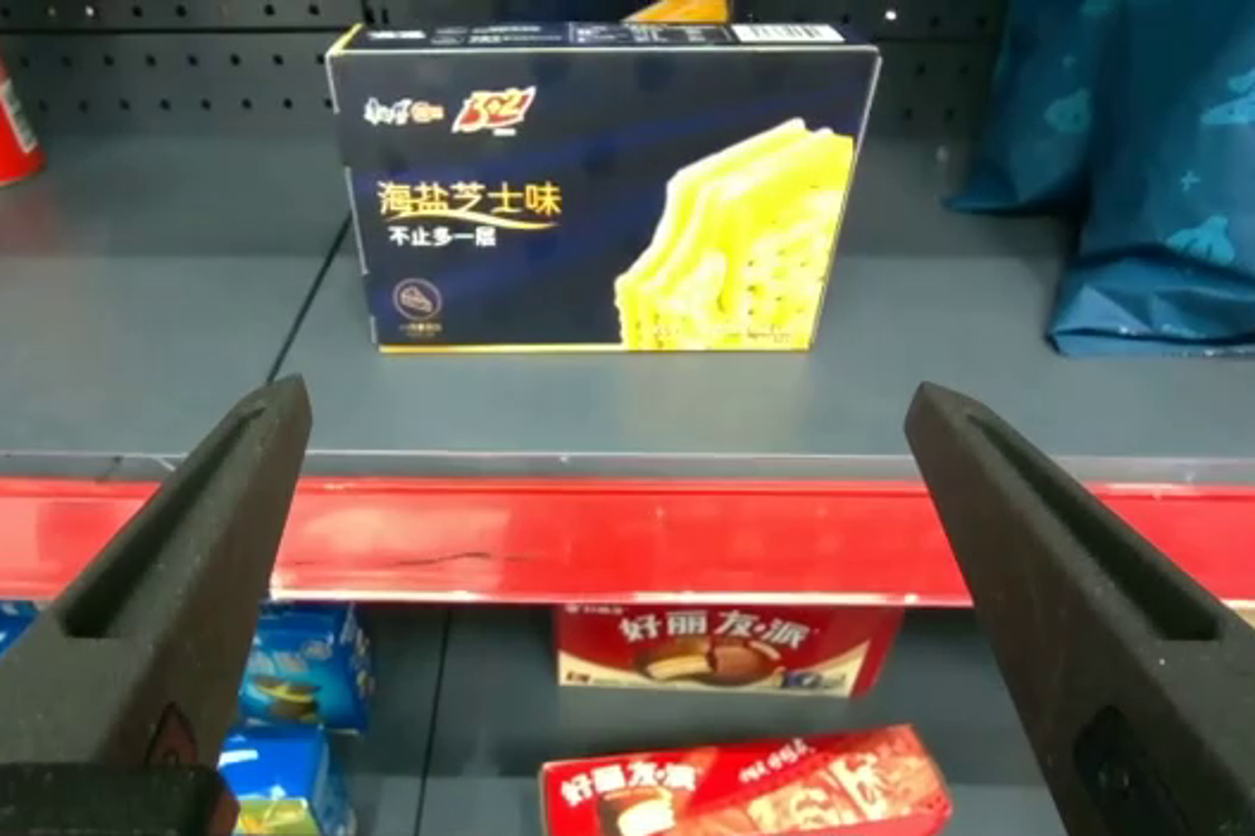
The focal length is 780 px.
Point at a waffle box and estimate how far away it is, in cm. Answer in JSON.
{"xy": [601, 165], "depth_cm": 31.3}
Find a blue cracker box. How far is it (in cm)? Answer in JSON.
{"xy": [279, 772], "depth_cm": 58.4}
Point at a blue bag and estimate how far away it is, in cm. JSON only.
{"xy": [1194, 277], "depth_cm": 34.0}
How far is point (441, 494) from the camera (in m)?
0.30
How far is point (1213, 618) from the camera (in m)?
0.08
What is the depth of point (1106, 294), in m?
0.36
